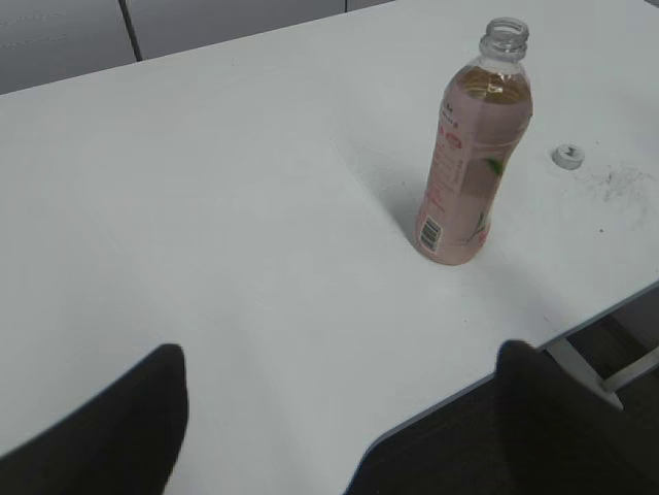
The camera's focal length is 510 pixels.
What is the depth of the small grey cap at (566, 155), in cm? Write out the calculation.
Physical span ~ 2.8 cm
Endpoints: (556, 150), (580, 162)
Span in the image = sqrt((580 - 556)**2 + (162 - 150)**2) = 27 px
Depth = focal length * physical span / span in the image = 510 * 2.8 / 27 = 52.9 cm
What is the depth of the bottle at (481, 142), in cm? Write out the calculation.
Physical span ~ 5.4 cm
Endpoints: (438, 128), (512, 152)
Span in the image = sqrt((512 - 438)**2 + (152 - 128)**2) = 78 px
Depth = focal length * physical span / span in the image = 510 * 5.4 / 78 = 35.3 cm
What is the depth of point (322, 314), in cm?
43.3
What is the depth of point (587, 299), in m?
0.44
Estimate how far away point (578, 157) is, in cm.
55.3
